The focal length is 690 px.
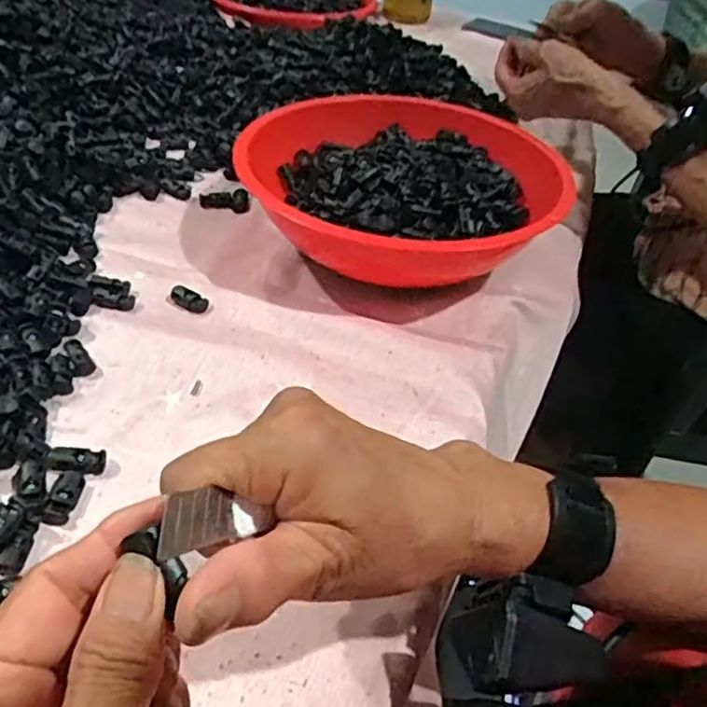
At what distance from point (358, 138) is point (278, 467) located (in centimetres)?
43.7

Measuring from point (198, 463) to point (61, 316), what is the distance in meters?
0.262

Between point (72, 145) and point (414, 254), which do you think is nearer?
point (414, 254)

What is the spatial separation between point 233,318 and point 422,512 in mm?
258

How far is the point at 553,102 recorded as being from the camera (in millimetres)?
611

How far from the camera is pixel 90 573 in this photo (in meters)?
0.201

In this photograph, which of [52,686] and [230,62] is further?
[230,62]

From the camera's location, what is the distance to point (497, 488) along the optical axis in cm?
27.5

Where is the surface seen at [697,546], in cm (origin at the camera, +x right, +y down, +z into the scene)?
(15.3, 8.5, 30.7)

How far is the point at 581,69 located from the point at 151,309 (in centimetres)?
40.4

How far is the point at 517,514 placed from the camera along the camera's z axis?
269mm

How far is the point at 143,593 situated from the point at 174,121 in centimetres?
58.2

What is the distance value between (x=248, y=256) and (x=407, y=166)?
13.9 cm

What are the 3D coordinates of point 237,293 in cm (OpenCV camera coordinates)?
(-8.2, -4.2, 48.6)

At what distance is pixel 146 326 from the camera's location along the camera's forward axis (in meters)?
0.455

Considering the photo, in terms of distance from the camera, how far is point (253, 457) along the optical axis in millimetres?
226

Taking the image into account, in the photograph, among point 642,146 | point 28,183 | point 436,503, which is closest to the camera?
point 436,503

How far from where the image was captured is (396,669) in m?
0.304

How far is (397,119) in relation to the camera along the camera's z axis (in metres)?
0.597

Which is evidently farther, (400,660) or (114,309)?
(114,309)

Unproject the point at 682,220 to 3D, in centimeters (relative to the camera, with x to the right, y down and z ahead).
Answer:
(31.4, -12.7, 66.1)

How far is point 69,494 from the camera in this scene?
0.350 metres

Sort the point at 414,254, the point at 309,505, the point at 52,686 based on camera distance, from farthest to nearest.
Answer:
the point at 414,254 → the point at 309,505 → the point at 52,686
